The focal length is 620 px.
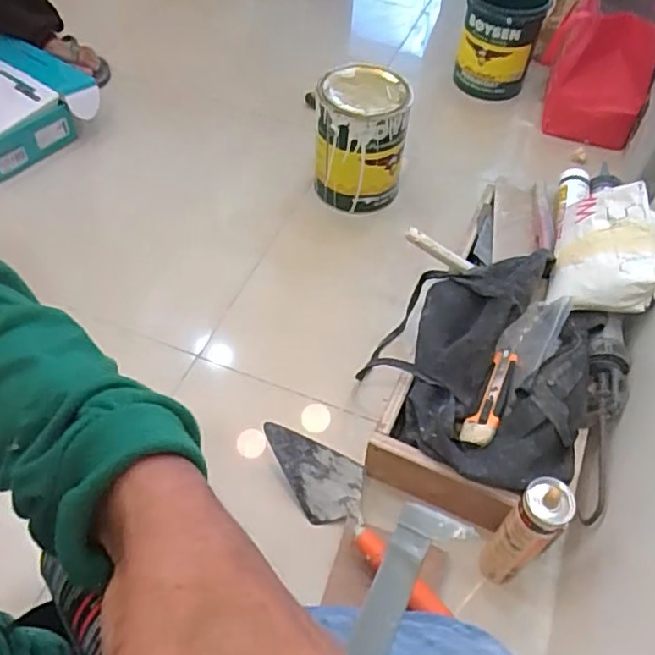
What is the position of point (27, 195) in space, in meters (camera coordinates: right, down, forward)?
(-0.731, -0.323, 1.553)

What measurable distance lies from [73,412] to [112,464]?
0.113ft

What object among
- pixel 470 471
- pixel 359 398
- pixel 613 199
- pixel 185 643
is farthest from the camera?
pixel 359 398

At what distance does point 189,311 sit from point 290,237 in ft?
1.751

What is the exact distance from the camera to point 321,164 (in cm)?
112.3

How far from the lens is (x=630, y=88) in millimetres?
1231

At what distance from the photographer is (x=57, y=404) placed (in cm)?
27.3

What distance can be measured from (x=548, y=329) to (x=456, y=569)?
323 mm

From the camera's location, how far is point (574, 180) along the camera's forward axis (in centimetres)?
98.4

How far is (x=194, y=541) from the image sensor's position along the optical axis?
23.3 cm

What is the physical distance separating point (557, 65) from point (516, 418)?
3.164 ft

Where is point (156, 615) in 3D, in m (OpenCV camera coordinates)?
(-0.058, 0.098, 0.215)

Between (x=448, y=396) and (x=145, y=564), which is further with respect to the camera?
(x=448, y=396)

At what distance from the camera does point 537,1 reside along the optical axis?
1.340 m

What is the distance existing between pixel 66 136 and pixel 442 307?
2.630ft

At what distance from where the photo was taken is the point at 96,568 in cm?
26.5

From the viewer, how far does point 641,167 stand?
100.4cm

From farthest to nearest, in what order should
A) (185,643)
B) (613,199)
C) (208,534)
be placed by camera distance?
(613,199) → (208,534) → (185,643)

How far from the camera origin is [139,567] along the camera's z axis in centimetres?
22.6

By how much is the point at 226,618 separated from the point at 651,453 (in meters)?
0.691

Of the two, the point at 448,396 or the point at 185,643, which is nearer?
the point at 185,643

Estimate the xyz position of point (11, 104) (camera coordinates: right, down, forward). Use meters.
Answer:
(-0.581, -0.411, 1.174)
